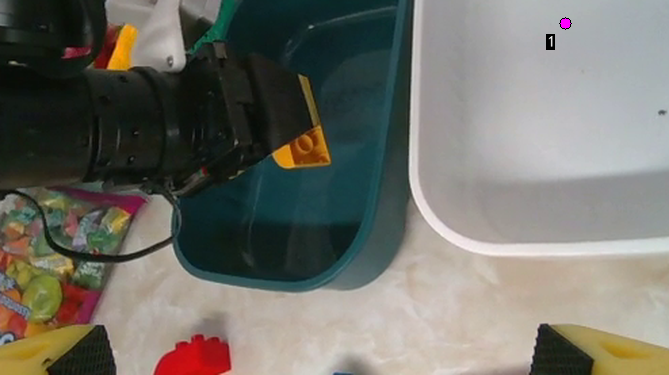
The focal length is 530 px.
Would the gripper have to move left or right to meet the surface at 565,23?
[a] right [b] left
[a] right
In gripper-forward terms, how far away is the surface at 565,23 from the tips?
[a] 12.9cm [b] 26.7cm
[b] 26.7cm
